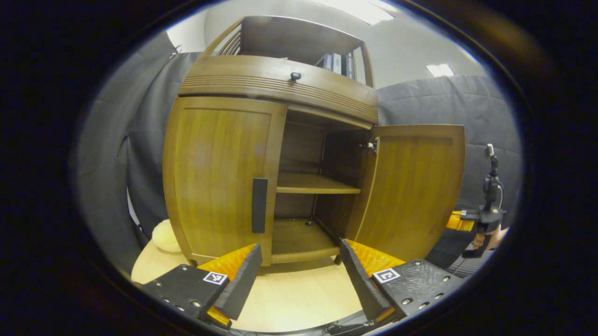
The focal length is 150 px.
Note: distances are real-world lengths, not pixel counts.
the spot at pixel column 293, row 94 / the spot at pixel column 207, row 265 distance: 14.8 in
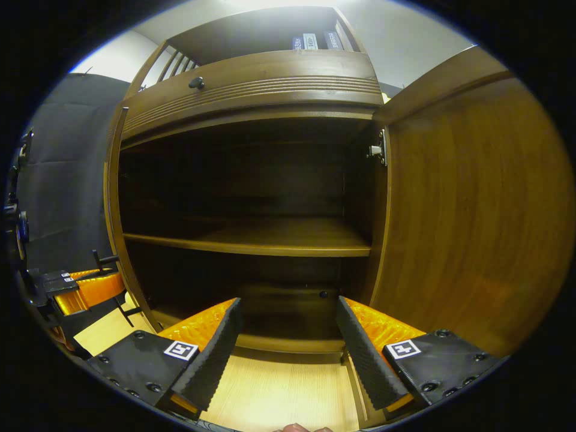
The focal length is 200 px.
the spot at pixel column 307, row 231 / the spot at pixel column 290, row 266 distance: 12.6 in
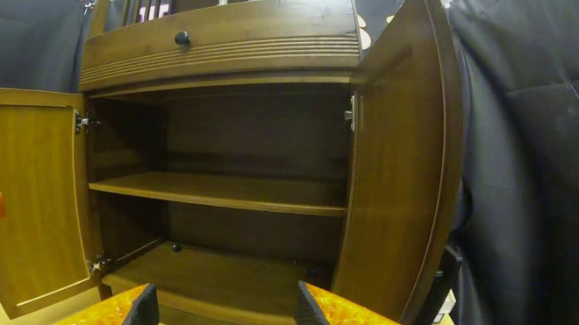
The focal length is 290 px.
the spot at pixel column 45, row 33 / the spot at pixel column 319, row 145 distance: 51.0 in
